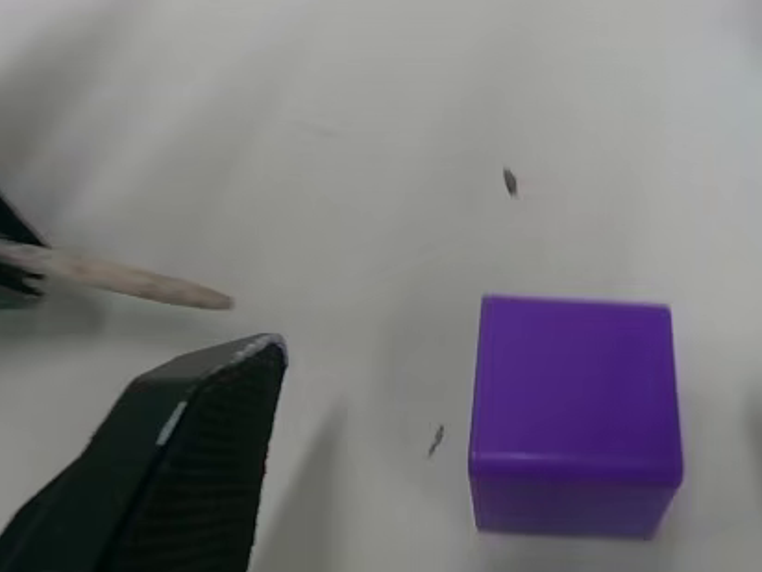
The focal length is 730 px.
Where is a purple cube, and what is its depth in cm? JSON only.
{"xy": [574, 432], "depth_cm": 9.5}
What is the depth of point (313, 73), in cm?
18.7
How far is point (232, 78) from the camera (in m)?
0.188
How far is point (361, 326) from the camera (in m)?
0.141
